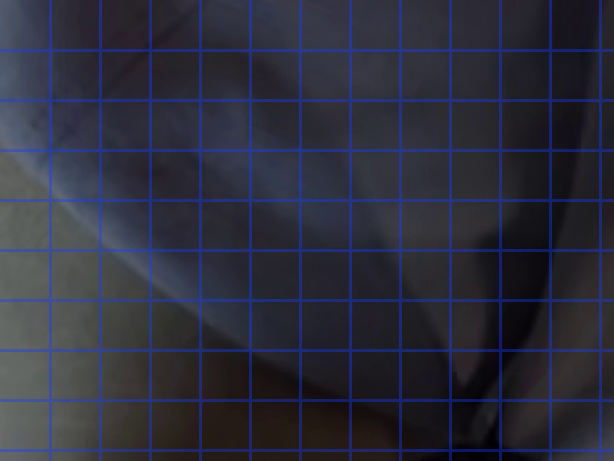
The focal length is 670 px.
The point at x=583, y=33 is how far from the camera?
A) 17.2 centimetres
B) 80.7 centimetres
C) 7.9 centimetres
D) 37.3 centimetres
C
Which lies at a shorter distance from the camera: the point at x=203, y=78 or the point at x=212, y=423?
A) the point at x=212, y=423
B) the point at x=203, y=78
B
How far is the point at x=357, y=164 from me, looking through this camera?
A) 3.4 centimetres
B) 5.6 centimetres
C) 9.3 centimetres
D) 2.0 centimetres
C
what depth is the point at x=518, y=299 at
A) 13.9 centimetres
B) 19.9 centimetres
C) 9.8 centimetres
C
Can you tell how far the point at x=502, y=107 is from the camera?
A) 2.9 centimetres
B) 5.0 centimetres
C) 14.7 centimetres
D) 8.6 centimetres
D
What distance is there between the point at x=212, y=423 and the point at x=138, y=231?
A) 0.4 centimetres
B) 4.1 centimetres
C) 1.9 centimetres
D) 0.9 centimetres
B
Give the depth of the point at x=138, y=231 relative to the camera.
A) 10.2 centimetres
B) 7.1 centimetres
A
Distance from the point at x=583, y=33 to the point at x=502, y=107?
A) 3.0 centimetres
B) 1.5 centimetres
B
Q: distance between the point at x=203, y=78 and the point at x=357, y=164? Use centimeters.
2.4 centimetres.
